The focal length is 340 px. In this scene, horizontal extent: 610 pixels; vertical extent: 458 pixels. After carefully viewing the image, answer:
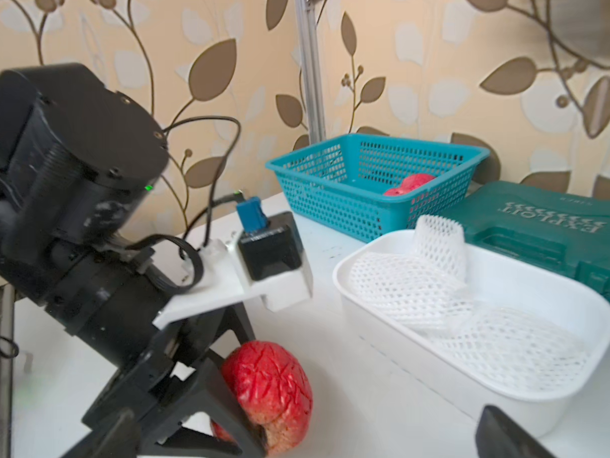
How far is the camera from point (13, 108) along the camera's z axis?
0.155m

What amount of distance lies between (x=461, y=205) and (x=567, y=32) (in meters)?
0.252

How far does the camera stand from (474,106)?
1.974ft

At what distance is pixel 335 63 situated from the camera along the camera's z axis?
821 millimetres

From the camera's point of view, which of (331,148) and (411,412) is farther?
(331,148)

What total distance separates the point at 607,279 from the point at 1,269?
0.513 meters

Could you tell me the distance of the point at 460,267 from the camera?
402mm

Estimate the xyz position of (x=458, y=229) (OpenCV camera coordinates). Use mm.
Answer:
(174, 0, 387)

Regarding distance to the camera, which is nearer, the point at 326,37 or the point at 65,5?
the point at 65,5

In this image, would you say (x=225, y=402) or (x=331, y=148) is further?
(x=331, y=148)

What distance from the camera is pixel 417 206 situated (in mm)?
498

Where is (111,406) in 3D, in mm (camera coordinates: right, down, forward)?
(-108, 92, 186)

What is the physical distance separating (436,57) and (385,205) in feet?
1.063

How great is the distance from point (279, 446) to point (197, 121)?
2.236ft

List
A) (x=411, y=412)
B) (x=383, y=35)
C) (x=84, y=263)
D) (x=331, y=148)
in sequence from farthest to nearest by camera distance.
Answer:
(x=331, y=148) > (x=383, y=35) > (x=411, y=412) > (x=84, y=263)

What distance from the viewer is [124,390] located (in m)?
0.185

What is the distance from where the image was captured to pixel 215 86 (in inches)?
29.93

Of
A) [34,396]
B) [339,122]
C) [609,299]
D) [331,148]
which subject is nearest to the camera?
[609,299]

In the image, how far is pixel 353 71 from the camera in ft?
2.576

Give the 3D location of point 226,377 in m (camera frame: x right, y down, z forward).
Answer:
(-0.052, 0.093, 0.224)

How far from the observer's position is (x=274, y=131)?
0.882 metres

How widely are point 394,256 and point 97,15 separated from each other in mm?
642

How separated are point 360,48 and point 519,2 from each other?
316 mm
